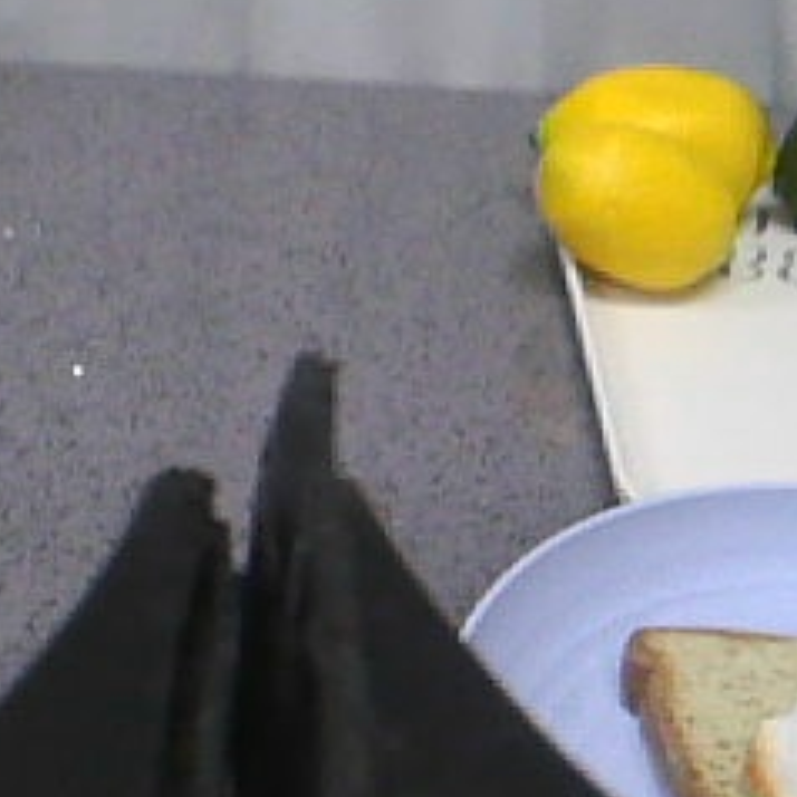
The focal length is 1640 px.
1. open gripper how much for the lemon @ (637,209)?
7.1cm
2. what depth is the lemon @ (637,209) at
57.1cm
